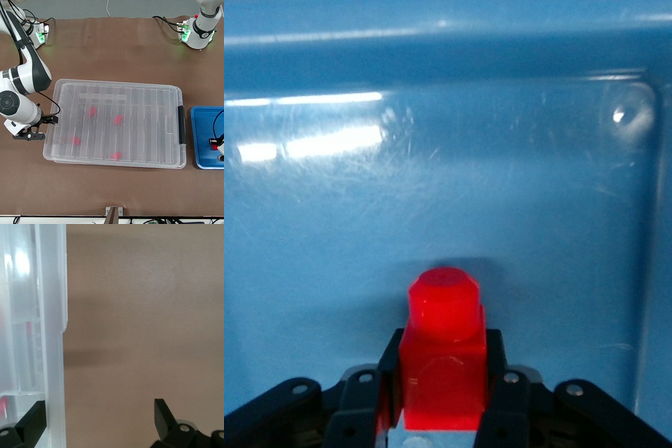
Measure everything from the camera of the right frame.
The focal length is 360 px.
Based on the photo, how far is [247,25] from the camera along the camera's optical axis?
0.110 m

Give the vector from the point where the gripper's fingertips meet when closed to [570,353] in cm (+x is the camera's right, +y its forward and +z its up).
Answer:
(5.8, 0.1, 0.3)

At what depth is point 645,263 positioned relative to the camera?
15.1 centimetres

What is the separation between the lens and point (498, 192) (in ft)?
0.483

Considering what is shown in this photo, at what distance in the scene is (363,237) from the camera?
0.510 feet

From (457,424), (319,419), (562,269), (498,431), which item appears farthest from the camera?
(562,269)

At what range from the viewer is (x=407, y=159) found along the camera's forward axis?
0.146 m

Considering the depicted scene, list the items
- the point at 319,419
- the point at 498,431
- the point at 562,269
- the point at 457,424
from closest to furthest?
the point at 498,431 → the point at 319,419 → the point at 457,424 → the point at 562,269

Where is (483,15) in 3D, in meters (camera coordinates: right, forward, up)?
(0.010, 0.105, 0.061)

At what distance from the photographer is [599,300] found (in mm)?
157

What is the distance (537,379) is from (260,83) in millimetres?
143

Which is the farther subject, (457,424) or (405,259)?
(405,259)

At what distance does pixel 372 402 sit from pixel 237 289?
0.099m

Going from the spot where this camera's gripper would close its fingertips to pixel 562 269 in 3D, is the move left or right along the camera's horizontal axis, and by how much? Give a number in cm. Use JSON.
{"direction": "right", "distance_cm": 5.0}

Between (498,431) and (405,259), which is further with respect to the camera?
(405,259)

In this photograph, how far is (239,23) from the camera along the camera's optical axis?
11.0cm

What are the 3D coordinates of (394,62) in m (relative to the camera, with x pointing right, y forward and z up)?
(-0.018, 0.122, 0.054)

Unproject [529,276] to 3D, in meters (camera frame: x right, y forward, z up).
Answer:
(0.036, 0.156, -0.023)

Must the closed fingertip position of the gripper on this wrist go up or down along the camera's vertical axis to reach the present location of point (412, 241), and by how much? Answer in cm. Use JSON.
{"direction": "up", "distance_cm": 5.6}

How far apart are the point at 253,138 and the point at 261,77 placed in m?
0.027

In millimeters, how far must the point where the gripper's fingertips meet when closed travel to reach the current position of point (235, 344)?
99

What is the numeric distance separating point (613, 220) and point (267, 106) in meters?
0.145

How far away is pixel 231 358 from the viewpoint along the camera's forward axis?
0.175 metres

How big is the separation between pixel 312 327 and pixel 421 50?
127 mm

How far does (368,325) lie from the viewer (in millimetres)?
167

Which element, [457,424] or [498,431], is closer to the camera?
[498,431]
